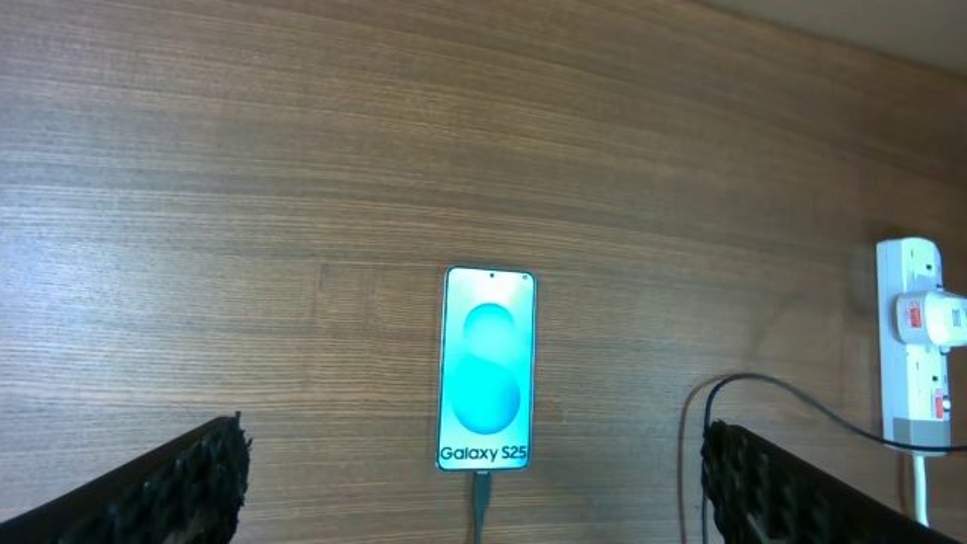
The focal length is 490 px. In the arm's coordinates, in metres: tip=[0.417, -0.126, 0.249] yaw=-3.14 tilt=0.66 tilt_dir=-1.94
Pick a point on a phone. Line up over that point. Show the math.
Phone: at (485, 410)
Going straight down, the gripper lands at: (381, 374)
Gap right in the image ≈ 0.075 m
Gap up in the image ≈ -0.025 m
Image right, in the arm's axes = (cos(yaw), sin(yaw)) = (cos(-3.14), sin(-3.14)) = (-1.000, -0.002)
Image up, in the arm's axes = (-sin(yaw), cos(yaw)) = (0.002, -1.000)
Move = gap right × image right + gap up × image up = 0.075 × (-1.000, -0.002) + (-0.025) × (0.002, -1.000) = (-0.075, 0.025) m
New position = tip + move = (0.417, -0.126) + (-0.075, 0.025) = (0.342, -0.101) m
Length of the move = √((-0.075)² + 0.025²) = 0.079 m
Lined up before the move (within 0.02 m)? 0.079 ≥ 0.02, so no
